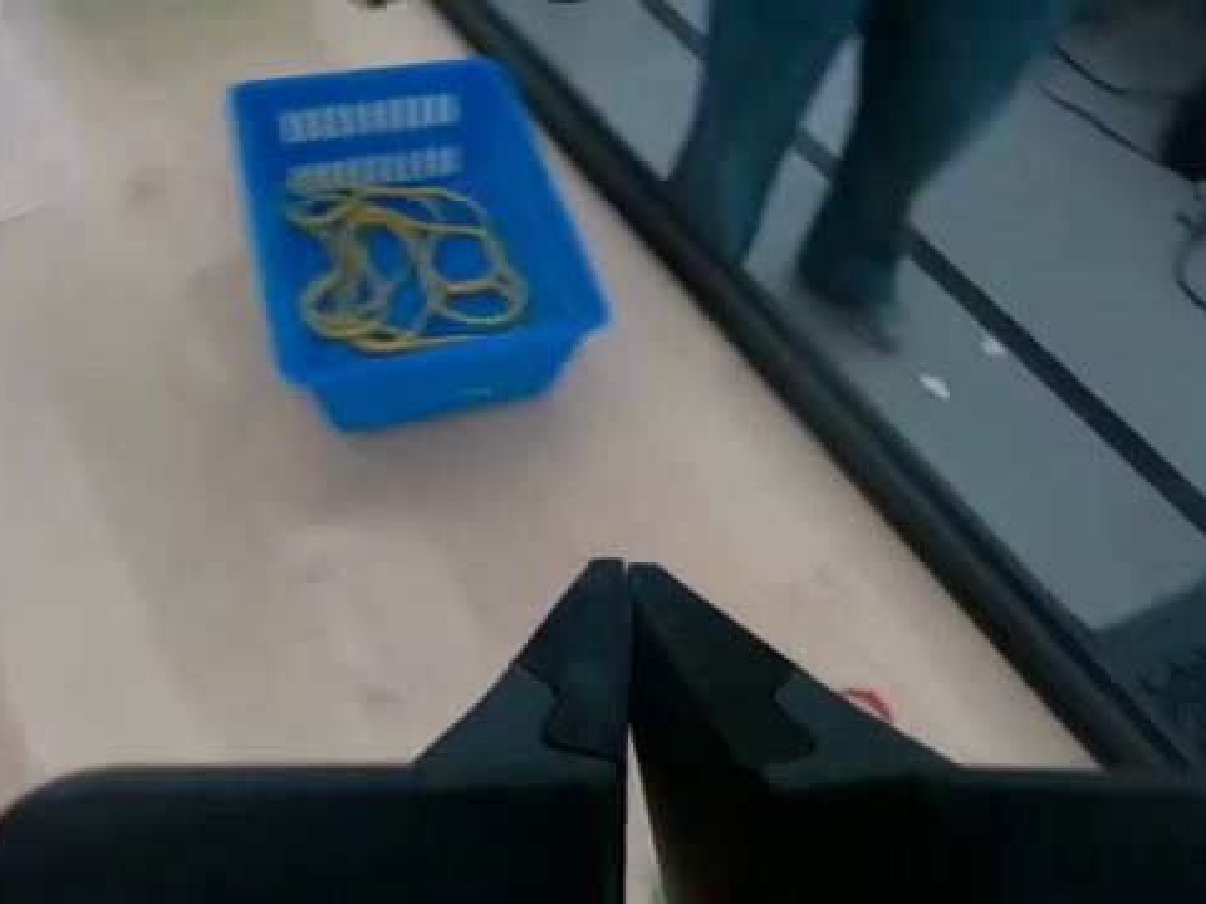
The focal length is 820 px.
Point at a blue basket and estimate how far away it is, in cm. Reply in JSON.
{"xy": [405, 124], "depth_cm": 35.7}
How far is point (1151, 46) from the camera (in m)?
2.12
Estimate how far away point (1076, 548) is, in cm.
132.1
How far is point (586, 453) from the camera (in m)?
0.32
